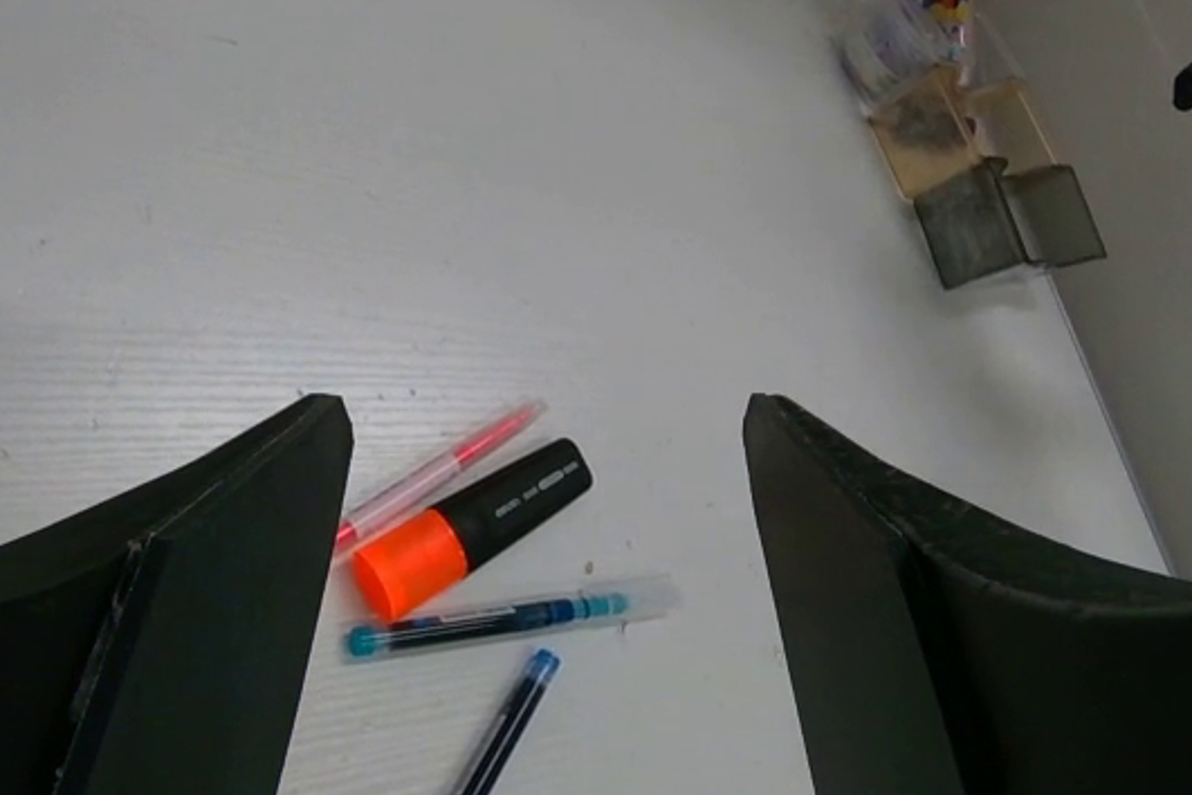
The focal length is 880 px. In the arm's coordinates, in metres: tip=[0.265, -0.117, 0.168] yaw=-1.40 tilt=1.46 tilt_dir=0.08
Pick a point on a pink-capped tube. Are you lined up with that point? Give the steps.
Pink-capped tube: at (360, 526)
Where the gripper would land if lowered straight down: (245, 597)
Gap right in the image ~ 0.031 m
Gap up in the image ~ 0.027 m
Image right, in the arm's axes = (cos(yaw), sin(yaw)) = (cos(-1.40), sin(-1.40)) = (0.170, -0.985)
Image up, in the arm's axes = (-sin(yaw), cos(yaw)) = (0.985, 0.170)
Move = gap right * image right + gap up * image up = 0.031 * (0.170, -0.985) + 0.027 * (0.985, 0.170) = (0.032, -0.026) m
Goal = tip + move = (0.265, -0.117) + (0.032, -0.026) = (0.297, -0.143) m
Length of the move = sqrt(0.032**2 + (-0.026)**2) = 0.041 m
Lined up (within 0.02 m)? 0.041 >= 0.02, so no
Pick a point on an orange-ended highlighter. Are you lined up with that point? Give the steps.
Orange-ended highlighter: at (461, 533)
Where the gripper would land if lowered straight down: (245, 597)
Gap right in the image ~ 0.062 m
Gap up in the image ~ 0.027 m
Image right, in the arm's axes = (cos(yaw), sin(yaw)) = (cos(-1.40), sin(-1.40)) = (0.170, -0.985)
Image up, in the arm's axes = (-sin(yaw), cos(yaw)) = (0.985, 0.170)
Move = gap right * image right + gap up * image up = 0.062 * (0.170, -0.985) + 0.027 * (0.985, 0.170) = (0.037, -0.056) m
Goal = tip + move = (0.265, -0.117) + (0.037, -0.056) = (0.302, -0.173) m
Length of the move = sqrt(0.037**2 + (-0.056)**2) = 0.067 m
Lined up (within 0.02 m)? 0.067 >= 0.02, so no
